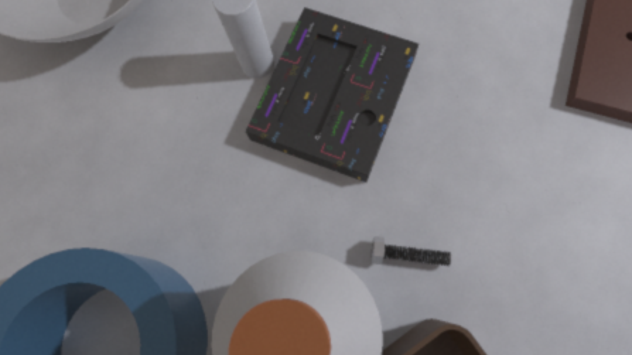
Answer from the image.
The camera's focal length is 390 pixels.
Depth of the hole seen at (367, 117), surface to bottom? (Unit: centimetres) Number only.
0.4

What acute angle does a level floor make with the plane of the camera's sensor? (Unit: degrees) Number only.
18

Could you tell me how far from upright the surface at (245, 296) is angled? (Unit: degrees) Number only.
37

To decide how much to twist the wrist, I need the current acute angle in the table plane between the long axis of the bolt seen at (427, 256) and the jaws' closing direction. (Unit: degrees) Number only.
7

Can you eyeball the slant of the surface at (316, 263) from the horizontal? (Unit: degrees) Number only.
53

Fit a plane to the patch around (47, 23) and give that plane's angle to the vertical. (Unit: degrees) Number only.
54

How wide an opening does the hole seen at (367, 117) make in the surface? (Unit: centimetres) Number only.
1.2

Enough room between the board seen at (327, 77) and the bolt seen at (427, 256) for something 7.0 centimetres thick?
Nope

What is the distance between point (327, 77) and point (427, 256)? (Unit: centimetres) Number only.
14.3

